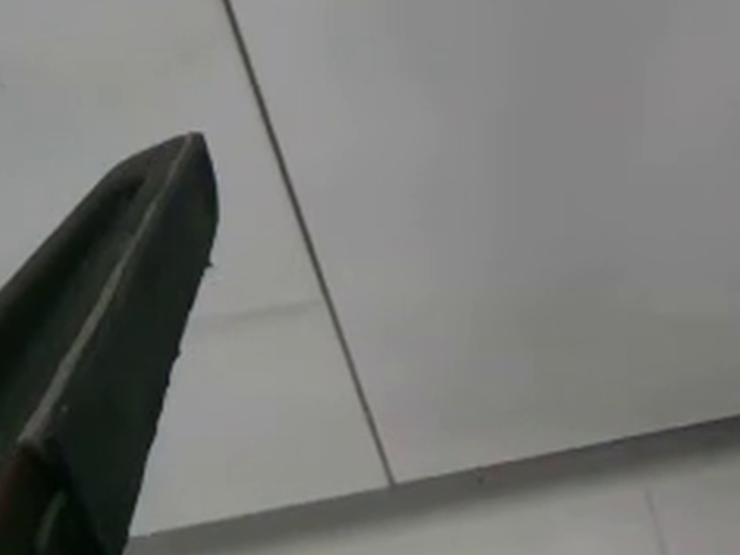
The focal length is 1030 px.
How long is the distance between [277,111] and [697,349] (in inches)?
11.98

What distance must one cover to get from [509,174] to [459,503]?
39.1cm

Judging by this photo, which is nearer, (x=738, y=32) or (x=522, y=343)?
(x=738, y=32)

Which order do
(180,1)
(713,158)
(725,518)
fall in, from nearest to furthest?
(180,1) → (713,158) → (725,518)

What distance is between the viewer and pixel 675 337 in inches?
21.81

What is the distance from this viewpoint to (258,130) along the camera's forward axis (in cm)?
39.0

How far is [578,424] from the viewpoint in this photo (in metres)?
0.621

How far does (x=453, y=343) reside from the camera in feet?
1.719

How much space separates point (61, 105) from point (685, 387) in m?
0.398

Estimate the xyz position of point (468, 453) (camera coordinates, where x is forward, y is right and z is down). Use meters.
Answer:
(0.630, 0.062, 0.107)

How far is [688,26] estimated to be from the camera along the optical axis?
0.368m

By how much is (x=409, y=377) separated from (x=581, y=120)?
7.68 inches

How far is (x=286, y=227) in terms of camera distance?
438 mm

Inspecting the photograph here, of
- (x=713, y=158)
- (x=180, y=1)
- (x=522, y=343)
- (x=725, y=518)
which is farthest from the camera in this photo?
(x=725, y=518)

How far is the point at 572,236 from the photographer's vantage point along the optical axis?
0.465 metres

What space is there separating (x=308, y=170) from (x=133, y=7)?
0.325 ft

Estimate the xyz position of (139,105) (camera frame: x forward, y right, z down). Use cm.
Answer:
(37.4, -8.0, -6.1)

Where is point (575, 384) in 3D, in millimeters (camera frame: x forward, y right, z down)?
(580, 118, 61)

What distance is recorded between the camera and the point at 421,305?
0.495 meters

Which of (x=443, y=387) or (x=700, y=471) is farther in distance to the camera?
(x=700, y=471)

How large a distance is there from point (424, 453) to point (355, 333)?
5.67 inches

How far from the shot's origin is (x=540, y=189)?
435 millimetres
